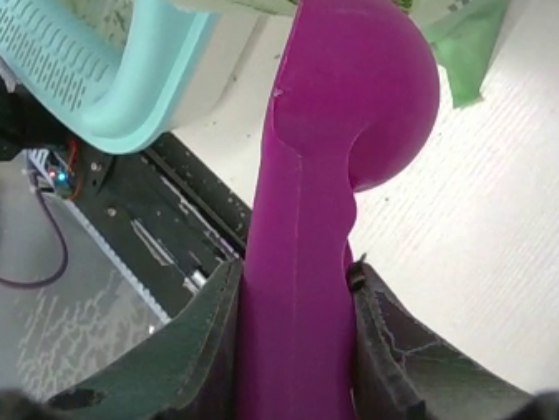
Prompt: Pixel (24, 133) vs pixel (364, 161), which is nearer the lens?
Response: In the depth comparison of pixel (24, 133) and pixel (364, 161), the closer one is pixel (364, 161).

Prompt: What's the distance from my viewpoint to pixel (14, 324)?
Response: Measured from the camera, pixel (14, 324) is 86.6 centimetres away.

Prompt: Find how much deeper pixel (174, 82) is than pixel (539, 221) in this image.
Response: Seen from the camera, pixel (174, 82) lies further off than pixel (539, 221) by about 7.5 centimetres.

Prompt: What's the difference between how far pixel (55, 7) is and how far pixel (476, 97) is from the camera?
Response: Relative to pixel (476, 97), pixel (55, 7) is further back by 15.7 centimetres.

